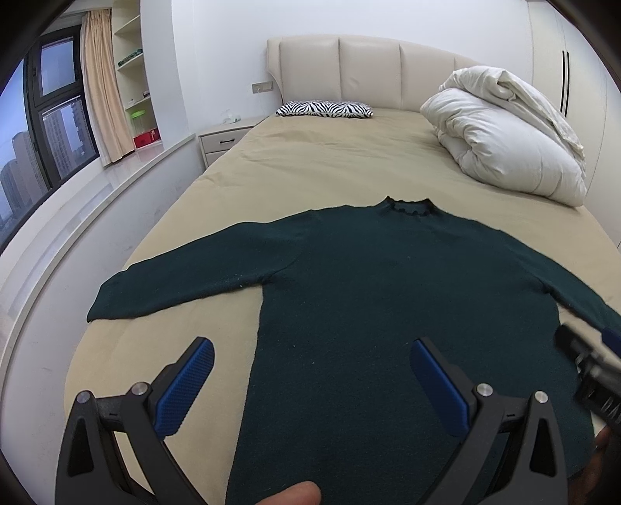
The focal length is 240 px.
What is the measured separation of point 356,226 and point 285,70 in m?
1.728

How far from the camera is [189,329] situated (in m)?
0.258

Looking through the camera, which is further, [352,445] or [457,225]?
[457,225]

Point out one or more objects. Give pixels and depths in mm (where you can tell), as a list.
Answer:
- window (43, 128)
- small nightstand (223, 142): 1522 mm
- curtain (101, 86)

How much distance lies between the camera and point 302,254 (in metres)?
0.334

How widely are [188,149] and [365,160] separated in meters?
1.489

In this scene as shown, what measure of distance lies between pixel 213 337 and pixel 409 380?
22.1 cm

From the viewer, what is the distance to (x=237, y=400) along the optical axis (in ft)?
0.663

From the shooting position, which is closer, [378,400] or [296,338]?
[378,400]

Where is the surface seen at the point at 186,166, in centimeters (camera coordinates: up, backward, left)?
(75.6, -145.9, 92.0)

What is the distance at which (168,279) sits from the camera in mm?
310

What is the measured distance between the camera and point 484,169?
1.670 ft

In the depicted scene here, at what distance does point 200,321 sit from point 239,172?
47.1cm

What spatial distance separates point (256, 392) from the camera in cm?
20.9

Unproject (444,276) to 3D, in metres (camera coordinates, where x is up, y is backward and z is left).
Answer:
(-0.010, -0.300, -0.189)

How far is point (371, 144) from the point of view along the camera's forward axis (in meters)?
0.754

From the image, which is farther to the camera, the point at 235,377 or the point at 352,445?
the point at 235,377

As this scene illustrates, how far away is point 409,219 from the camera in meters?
0.396
